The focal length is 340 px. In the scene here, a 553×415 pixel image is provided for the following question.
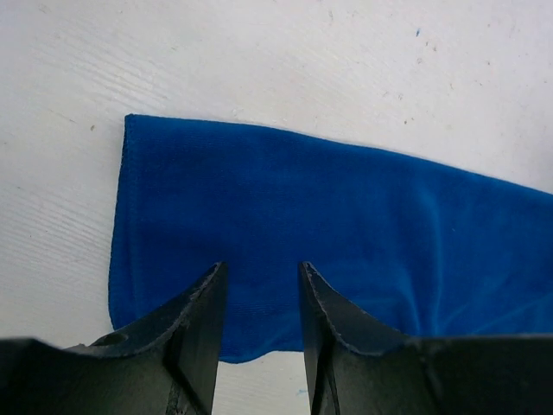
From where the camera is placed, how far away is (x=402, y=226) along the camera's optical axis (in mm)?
247

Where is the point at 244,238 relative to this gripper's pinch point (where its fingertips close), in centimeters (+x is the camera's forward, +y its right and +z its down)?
(6.5, -1.5, -0.7)

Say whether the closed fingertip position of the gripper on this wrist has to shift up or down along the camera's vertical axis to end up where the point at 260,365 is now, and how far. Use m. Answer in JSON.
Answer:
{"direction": "down", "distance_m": 0.081}

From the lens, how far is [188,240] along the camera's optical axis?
0.667 feet

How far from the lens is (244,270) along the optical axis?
0.707 feet

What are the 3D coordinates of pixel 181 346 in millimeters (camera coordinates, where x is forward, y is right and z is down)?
(71, -22, 29)

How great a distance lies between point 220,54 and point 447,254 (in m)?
0.218

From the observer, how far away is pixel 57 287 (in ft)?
0.604

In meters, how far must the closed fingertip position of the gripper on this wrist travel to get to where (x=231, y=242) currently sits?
0.067

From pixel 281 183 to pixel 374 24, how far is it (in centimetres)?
12.6

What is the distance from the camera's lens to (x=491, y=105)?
0.873 ft

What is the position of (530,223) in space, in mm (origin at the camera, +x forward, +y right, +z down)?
(289, 216, 11)

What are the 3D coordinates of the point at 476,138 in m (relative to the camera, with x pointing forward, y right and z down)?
(0.265, 0.154, -0.057)

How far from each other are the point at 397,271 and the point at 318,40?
6.72 inches

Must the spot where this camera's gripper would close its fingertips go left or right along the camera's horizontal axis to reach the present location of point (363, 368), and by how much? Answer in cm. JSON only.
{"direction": "right", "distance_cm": 2.0}

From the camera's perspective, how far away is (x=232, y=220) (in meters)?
0.209

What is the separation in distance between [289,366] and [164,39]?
22.3 cm

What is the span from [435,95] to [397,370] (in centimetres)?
25.5

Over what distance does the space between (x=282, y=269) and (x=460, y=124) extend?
0.580ft

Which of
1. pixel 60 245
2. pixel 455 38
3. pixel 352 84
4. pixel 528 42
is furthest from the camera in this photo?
pixel 528 42

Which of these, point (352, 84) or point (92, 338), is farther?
point (352, 84)

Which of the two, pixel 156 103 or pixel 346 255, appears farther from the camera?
pixel 346 255

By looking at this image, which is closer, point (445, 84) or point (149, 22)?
point (149, 22)

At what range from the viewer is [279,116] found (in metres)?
0.213

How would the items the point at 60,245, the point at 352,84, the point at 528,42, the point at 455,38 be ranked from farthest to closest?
the point at 528,42
the point at 455,38
the point at 352,84
the point at 60,245

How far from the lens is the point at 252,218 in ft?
0.700

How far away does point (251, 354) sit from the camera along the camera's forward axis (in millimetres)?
224
